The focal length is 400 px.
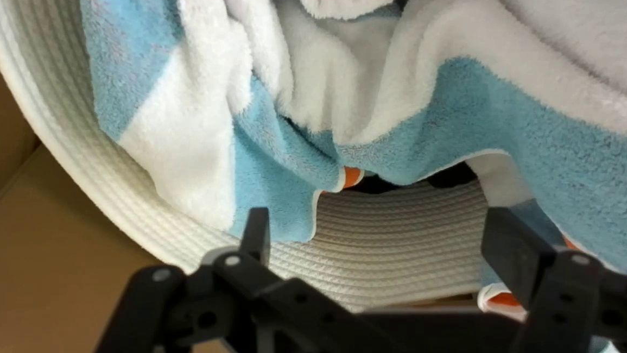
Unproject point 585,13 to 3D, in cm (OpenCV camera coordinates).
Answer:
(11.5, -6.9, 17.2)

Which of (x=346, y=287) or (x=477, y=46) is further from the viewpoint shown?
(x=346, y=287)

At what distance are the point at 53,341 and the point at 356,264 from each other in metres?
0.262

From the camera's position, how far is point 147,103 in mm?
208

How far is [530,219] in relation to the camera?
345mm

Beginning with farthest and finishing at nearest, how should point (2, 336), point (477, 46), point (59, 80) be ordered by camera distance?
1. point (2, 336)
2. point (59, 80)
3. point (477, 46)

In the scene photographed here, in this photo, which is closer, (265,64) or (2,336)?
(265,64)

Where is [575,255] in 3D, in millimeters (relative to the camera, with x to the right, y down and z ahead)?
(78, 24, 121)

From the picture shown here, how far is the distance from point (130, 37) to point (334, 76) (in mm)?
135

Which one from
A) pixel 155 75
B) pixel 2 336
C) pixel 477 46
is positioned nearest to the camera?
pixel 155 75

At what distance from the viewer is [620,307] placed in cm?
11.3

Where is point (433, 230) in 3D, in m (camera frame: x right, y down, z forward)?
(0.121, 0.055, 0.405)

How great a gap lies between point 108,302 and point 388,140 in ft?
0.854

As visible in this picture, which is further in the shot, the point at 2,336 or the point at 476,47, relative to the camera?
the point at 2,336

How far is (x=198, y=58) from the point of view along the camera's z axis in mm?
207

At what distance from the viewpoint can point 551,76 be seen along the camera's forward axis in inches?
7.43

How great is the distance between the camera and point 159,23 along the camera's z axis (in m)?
0.199

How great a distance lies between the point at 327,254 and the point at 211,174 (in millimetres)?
174

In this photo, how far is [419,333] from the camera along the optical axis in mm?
90

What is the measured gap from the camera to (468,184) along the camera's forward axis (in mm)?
429

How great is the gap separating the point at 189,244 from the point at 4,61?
0.169 metres

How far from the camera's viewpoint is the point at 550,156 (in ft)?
0.719

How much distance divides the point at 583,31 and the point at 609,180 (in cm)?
7.1
